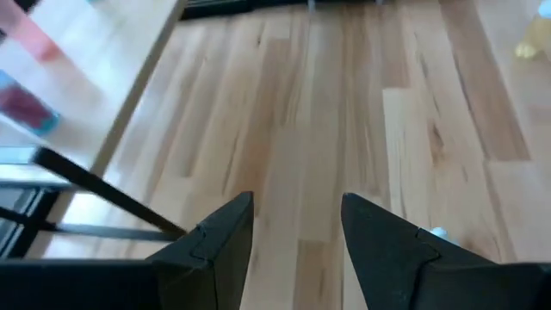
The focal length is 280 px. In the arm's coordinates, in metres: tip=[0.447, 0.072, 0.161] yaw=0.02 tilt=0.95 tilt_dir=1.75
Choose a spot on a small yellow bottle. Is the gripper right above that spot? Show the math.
Small yellow bottle: pixel (536, 39)
Spot straight below the gripper: (329, 280)
Offset right in the image ≈ 0.253 m
Offset up in the image ≈ 0.236 m
Image right, in the arm's axes = (cos(yaw), sin(yaw)) = (cos(0.02), sin(0.02)) = (1.000, 0.020)
Image up, in the arm's axes = (-sin(yaw), cos(yaw)) = (-0.020, 1.000)
Move = offset right · image right + offset up · image up = 0.253 · (1.000, 0.020) + 0.236 · (-0.020, 1.000) = (0.248, 0.241) m
New position = tip + move = (0.447, 0.072) + (0.248, 0.241) = (0.695, 0.313) m
Distance to move = √(0.248² + 0.241²) = 0.346 m
Lined up (within 0.02 m)? 0.346 ≥ 0.02, so no
